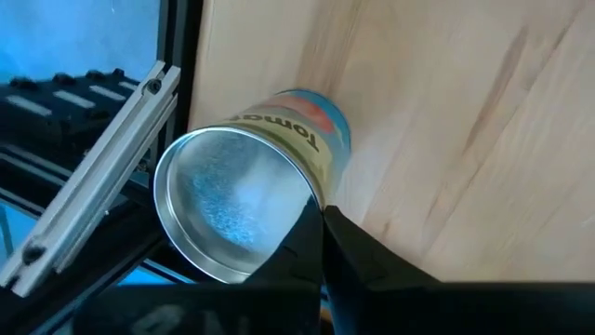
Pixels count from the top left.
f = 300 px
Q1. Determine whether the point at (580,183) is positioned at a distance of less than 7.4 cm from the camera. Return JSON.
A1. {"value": false}

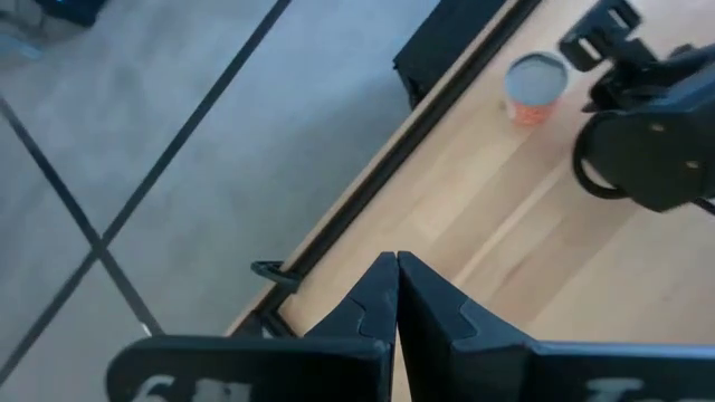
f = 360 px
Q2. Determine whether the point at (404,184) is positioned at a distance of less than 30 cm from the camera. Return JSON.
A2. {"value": false}

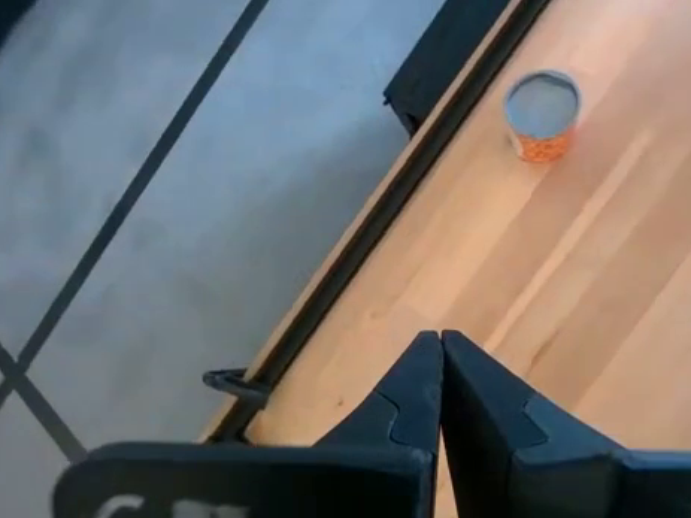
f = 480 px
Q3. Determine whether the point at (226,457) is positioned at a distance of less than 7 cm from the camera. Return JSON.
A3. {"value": true}

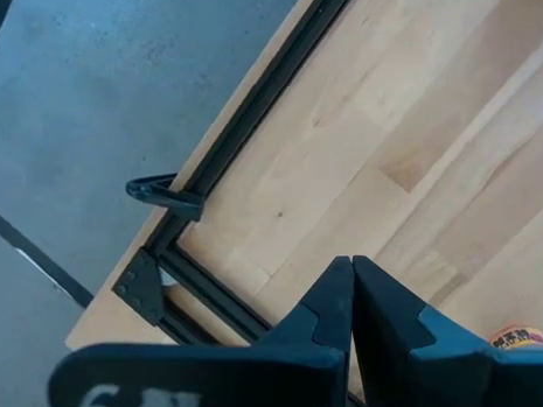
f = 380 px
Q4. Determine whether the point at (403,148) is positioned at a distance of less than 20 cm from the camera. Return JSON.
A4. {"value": false}

